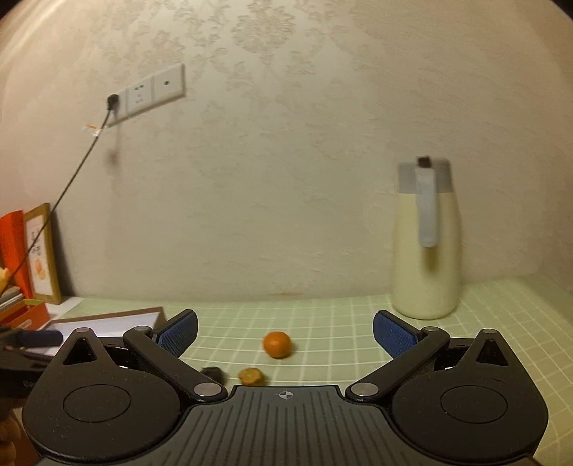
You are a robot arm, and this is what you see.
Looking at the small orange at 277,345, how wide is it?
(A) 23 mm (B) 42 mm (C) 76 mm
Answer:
B
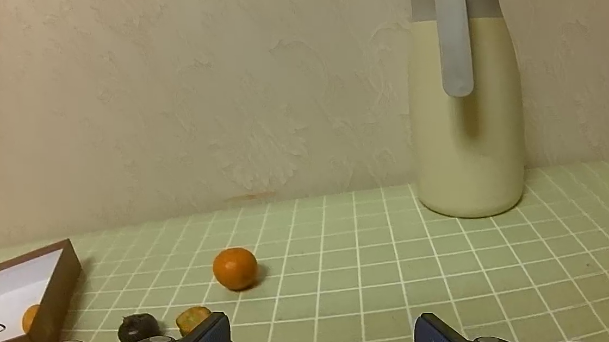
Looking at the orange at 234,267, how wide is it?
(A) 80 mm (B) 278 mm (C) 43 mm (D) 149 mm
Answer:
C
